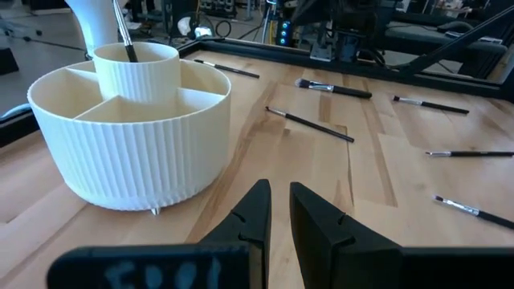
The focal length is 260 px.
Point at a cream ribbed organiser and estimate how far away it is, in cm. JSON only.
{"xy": [132, 132], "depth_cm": 16.1}
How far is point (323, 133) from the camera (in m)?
0.360
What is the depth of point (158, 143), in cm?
17.3
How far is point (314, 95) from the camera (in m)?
0.476
